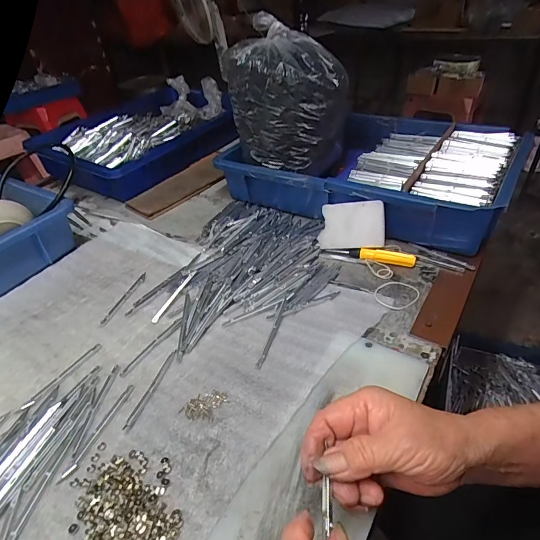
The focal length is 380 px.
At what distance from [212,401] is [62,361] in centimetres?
17.7

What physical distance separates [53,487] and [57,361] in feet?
0.447

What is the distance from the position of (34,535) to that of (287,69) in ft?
1.817

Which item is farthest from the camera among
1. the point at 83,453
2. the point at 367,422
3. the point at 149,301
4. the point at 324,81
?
the point at 324,81

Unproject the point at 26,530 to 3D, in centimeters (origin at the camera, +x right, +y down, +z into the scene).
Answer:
(-18.2, 19.5, 28.3)

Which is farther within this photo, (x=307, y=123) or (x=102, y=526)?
(x=307, y=123)

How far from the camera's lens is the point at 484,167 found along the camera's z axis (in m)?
0.508

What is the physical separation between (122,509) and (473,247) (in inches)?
18.52

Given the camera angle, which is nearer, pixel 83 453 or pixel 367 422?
pixel 367 422

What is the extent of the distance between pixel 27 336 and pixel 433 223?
50.2 centimetres

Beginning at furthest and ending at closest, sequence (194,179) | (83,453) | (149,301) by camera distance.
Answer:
1. (194,179)
2. (149,301)
3. (83,453)

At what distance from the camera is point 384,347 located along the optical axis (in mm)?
381

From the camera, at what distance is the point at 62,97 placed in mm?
1665

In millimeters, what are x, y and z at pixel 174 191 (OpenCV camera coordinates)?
(-173, -142, 684)

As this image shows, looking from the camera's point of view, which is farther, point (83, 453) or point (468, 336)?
point (468, 336)

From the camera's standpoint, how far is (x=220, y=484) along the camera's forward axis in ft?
0.976

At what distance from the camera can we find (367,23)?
1396 mm

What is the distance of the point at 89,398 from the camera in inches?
14.36

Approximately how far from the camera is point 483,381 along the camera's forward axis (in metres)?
0.975

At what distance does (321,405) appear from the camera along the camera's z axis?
337 millimetres

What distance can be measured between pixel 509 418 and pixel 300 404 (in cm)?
15.7

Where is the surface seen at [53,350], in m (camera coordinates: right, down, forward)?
(-0.239, 0.089, 0.417)

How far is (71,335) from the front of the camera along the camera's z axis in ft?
1.420
